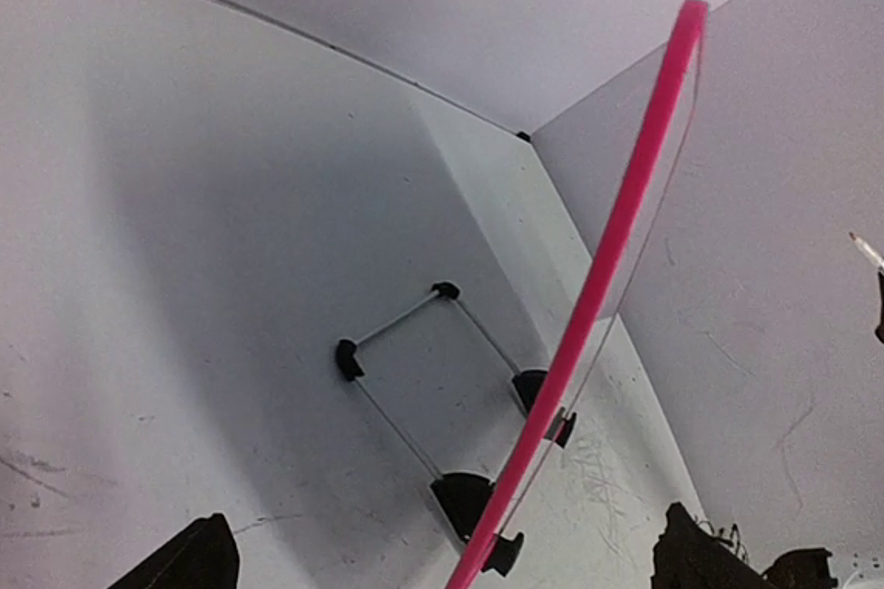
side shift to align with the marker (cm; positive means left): -33.1
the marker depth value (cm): 32.7
